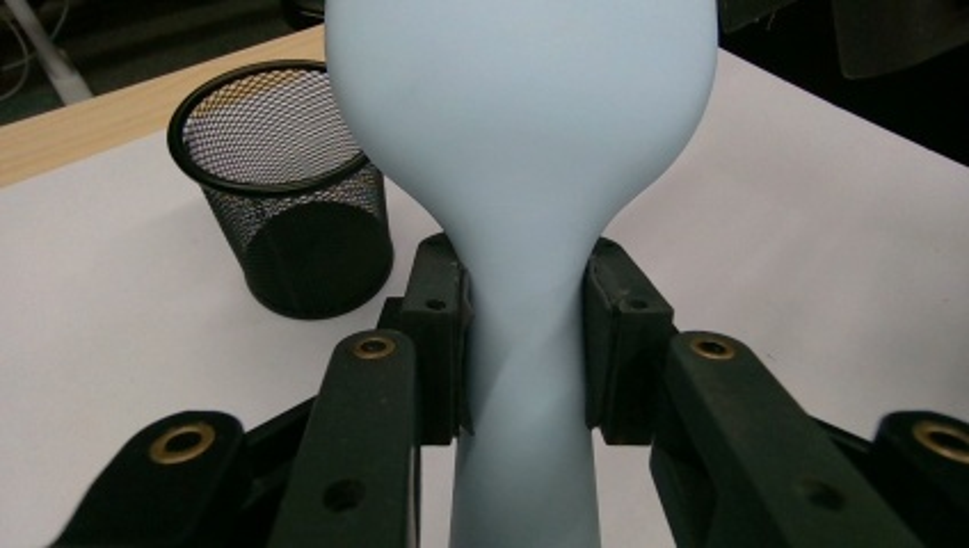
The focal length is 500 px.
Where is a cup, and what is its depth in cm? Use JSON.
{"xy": [263, 147], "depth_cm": 24.4}
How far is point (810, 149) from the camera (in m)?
0.387
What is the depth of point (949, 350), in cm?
28.4
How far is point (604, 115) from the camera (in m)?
0.082
